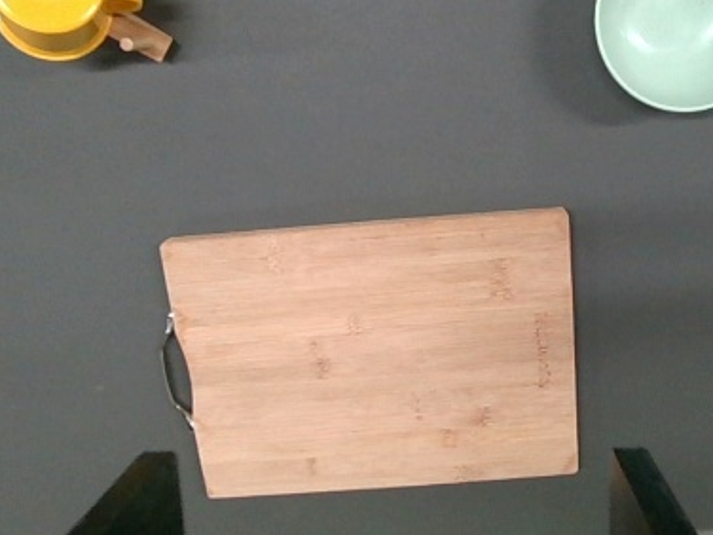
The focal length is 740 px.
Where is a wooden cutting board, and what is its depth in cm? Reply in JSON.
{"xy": [385, 353], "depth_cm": 61.2}
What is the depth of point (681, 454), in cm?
64.7
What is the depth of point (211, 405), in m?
0.62
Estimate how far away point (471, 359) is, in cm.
61.3
